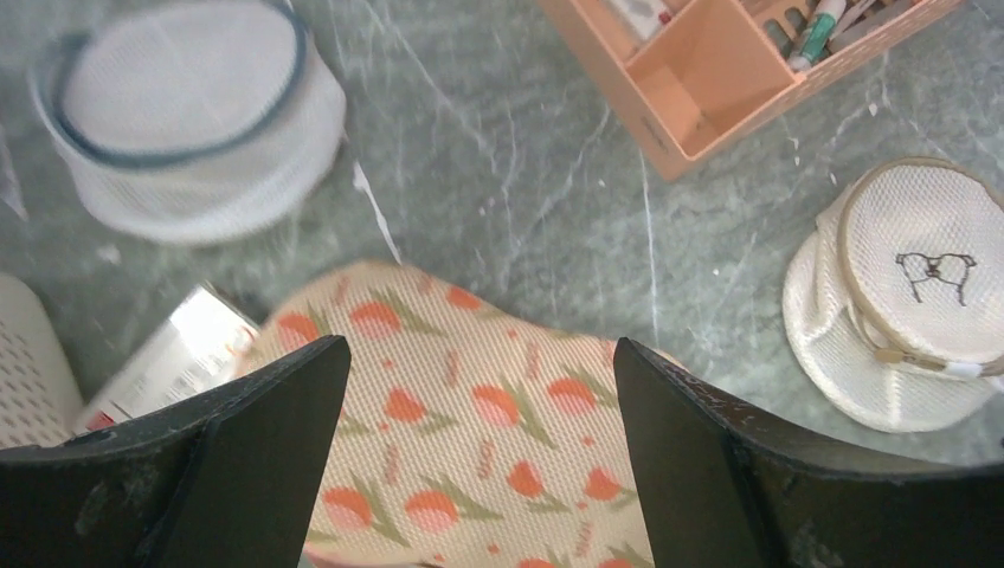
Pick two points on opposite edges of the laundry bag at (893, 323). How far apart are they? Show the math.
Real size ≈ 19.5 cm
Opposite edges: (893, 162), (893, 431)
Size in the image = 431 - 162 = 269 px
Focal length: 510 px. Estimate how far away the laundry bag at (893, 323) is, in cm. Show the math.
Distance = focal length · real size / size in the image = 510 · 19.5 / 269 = 37.0 cm
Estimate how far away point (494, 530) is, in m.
0.285
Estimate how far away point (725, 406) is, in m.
0.093
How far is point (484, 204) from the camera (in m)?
0.376
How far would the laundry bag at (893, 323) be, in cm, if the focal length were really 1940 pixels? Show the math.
Distance = focal length · real size / size in the image = 1940 · 19.5 / 269 = 140.6 cm
